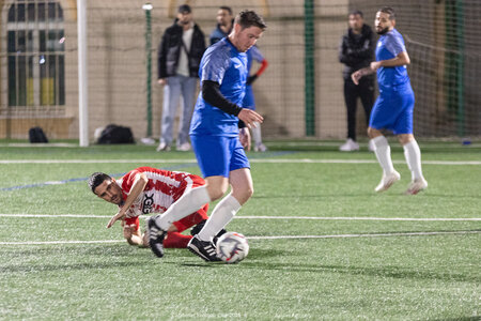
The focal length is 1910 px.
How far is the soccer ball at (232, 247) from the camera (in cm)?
1096.1
